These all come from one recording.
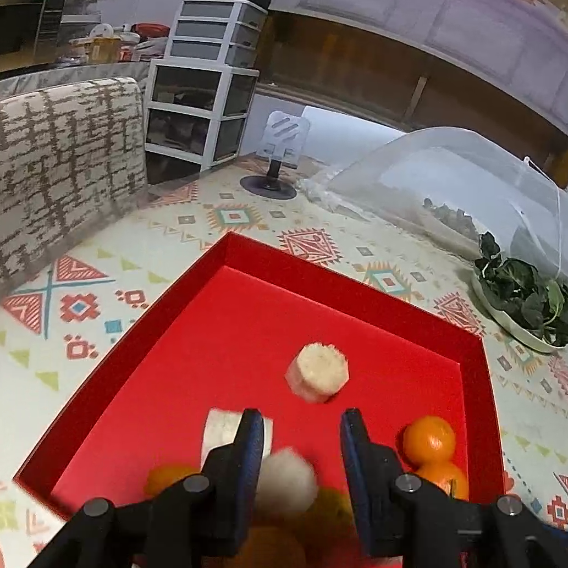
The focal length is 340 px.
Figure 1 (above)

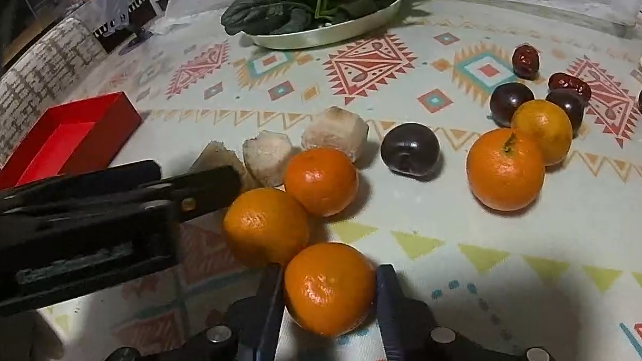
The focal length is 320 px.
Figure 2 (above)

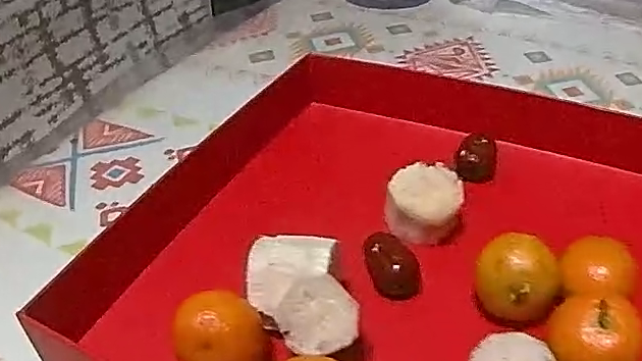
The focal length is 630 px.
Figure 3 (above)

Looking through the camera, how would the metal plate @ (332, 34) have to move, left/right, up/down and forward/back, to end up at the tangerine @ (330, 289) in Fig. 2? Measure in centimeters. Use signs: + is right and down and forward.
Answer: [-0.3, 16.3, -14.6]
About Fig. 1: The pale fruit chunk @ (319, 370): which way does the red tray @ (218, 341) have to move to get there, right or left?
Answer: right
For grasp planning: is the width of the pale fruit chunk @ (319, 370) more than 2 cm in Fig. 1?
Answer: yes
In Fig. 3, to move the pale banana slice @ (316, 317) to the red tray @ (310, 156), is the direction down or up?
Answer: up
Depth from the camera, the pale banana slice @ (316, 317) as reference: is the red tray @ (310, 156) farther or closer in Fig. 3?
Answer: farther
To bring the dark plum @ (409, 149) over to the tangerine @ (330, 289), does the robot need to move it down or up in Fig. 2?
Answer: down
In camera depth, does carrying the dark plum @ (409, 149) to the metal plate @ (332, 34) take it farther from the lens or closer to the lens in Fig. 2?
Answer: farther
